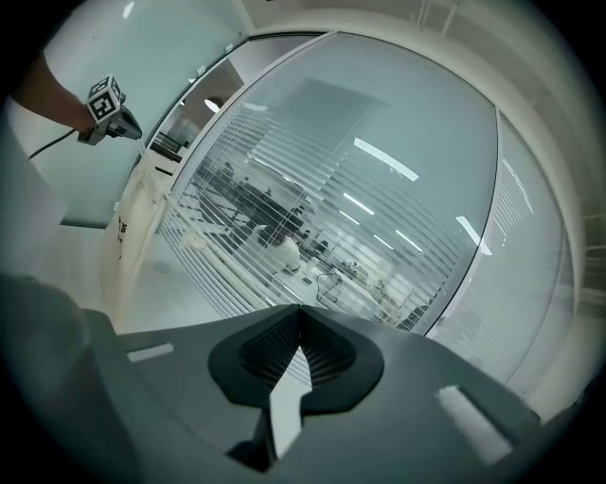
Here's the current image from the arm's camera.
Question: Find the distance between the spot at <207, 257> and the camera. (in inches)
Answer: Approximately 17.7 in.

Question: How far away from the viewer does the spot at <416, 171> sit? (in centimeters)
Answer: The depth is 33.5 cm.

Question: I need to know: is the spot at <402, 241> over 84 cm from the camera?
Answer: no

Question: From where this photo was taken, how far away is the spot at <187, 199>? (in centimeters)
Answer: Roughly 49.3 cm from the viewpoint.

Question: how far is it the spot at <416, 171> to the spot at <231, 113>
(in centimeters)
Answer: approx 74.6 cm

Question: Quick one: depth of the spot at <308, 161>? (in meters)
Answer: 0.404 m or so.

